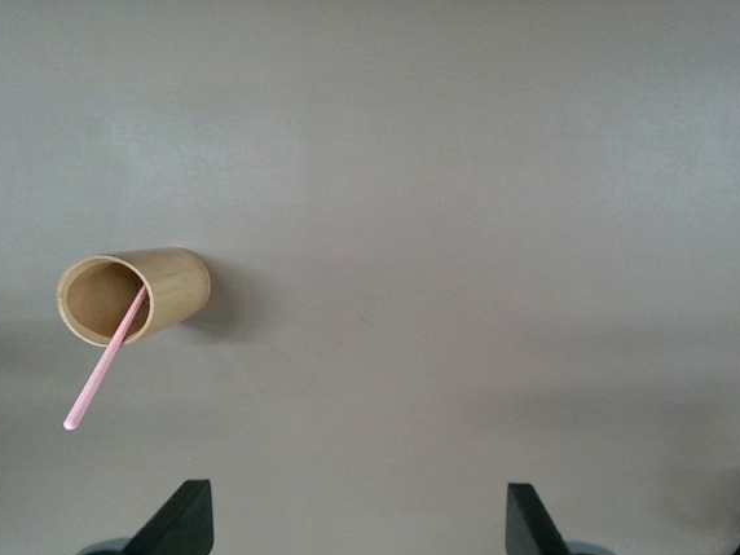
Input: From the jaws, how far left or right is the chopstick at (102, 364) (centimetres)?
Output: 22.4 centimetres to the left.
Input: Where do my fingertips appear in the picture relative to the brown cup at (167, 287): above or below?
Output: Below.
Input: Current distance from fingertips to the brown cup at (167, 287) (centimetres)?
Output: 35.2 centimetres.
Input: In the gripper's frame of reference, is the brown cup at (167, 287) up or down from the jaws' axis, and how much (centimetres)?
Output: 4.9 centimetres up.
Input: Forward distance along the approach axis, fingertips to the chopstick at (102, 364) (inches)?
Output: 9.4 inches.
